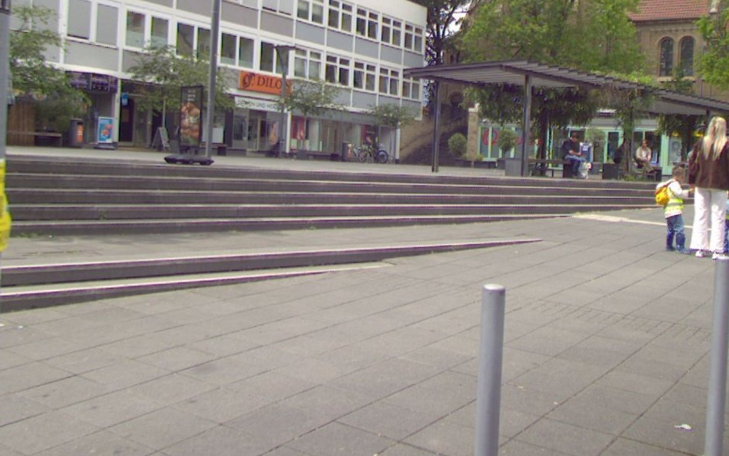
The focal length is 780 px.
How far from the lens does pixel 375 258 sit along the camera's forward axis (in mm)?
9090

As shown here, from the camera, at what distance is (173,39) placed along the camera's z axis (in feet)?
120

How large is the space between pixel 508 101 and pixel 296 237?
14161 millimetres

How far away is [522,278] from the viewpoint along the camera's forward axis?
818 cm

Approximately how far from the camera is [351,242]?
9268 mm

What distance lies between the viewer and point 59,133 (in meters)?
26.9

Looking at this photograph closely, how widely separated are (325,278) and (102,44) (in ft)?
95.5

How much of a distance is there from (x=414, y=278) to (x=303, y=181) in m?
4.41

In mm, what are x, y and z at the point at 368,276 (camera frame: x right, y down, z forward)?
(37, 467, 7925)

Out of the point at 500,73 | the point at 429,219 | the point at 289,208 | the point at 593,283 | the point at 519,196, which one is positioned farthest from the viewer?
the point at 500,73

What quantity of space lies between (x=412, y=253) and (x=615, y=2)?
44.4m

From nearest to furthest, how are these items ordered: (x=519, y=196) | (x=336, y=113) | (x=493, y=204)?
(x=493, y=204) < (x=519, y=196) < (x=336, y=113)

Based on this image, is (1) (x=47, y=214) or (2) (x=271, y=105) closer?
(1) (x=47, y=214)

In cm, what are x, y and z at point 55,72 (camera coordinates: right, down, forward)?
(-1079, -521, 2653)

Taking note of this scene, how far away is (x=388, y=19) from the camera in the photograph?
5396cm

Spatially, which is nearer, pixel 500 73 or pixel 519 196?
pixel 519 196

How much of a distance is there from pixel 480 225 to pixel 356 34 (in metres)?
38.3

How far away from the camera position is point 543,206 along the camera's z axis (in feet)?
49.3

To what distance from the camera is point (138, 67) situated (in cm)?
3477

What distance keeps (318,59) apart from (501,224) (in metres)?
35.1

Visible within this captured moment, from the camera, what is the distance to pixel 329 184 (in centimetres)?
1219

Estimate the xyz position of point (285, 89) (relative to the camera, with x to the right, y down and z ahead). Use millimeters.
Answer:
(-3684, -6153, 35460)

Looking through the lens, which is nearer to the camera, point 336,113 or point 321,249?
point 321,249
